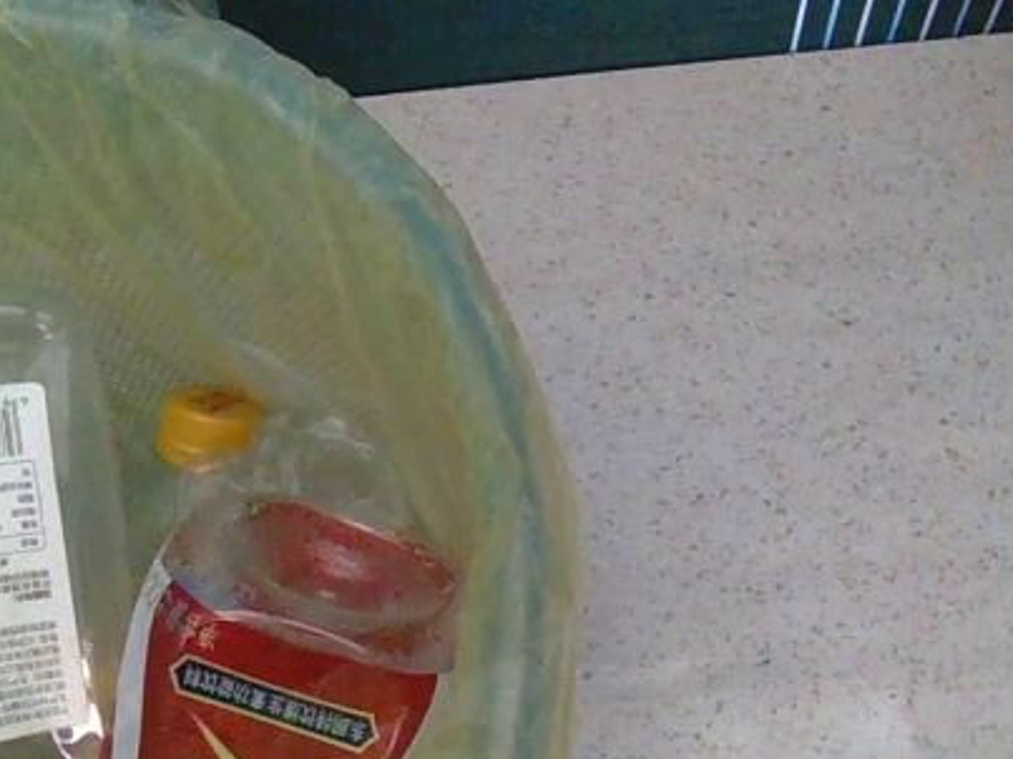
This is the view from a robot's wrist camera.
Suppose the image is cut in two down the middle and only the right piece is saved. Is the orange cap located at (209, 418) in the saved piece? -> No
Once the photo is flipped top to bottom, which side of the frame holds the orange cap located at (209, 418), left or right? -> Left
